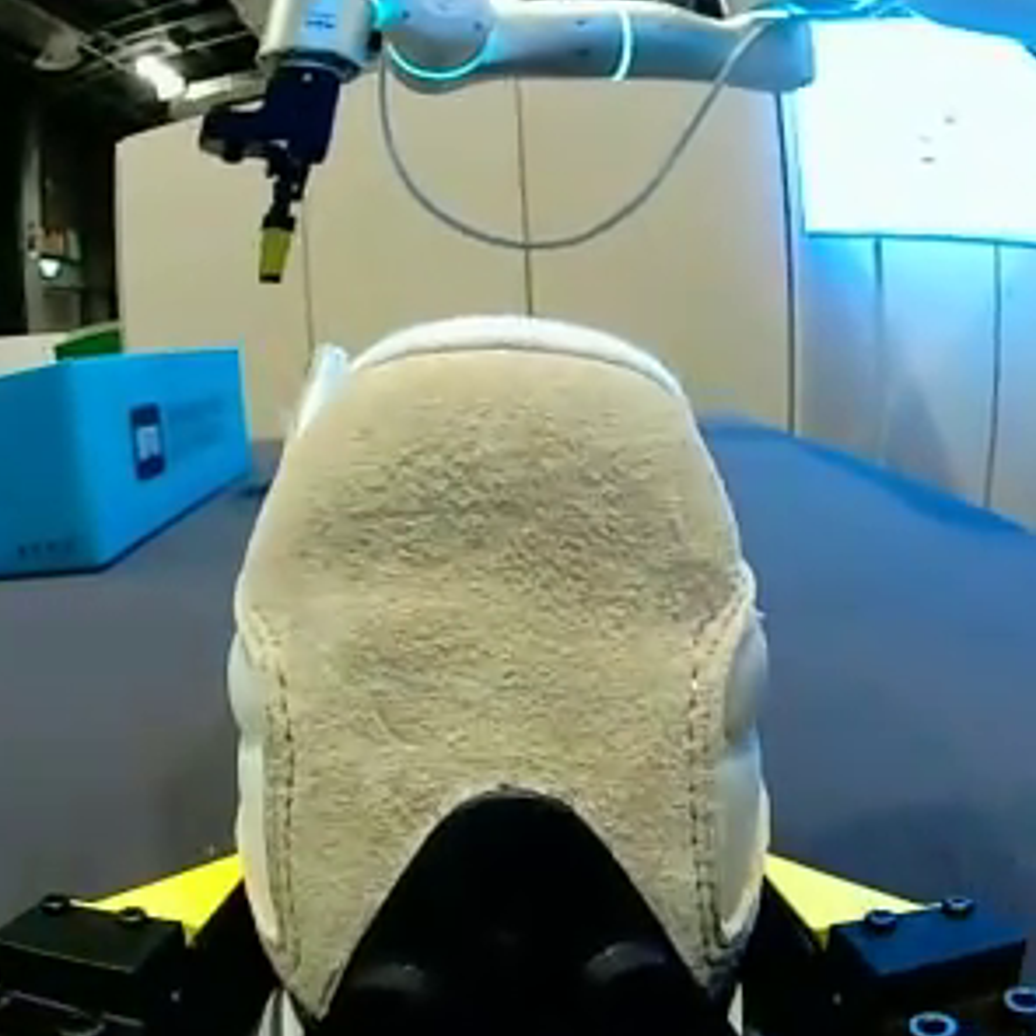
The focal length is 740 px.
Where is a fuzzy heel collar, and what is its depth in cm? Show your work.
Location: (491, 603)
Endpoints: (228, 672), (759, 647)
Apparent size = sqrt((759 - 228)^2 + (672 - 647)^2) = 532 px
Physical size ≈ 7.2 cm
Distance = focal length * physical size / apparent size = 740 * 7.2 / 532 = 10.0 cm
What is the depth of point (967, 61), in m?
1.30
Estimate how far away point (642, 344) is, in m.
2.18
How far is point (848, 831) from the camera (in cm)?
17.3
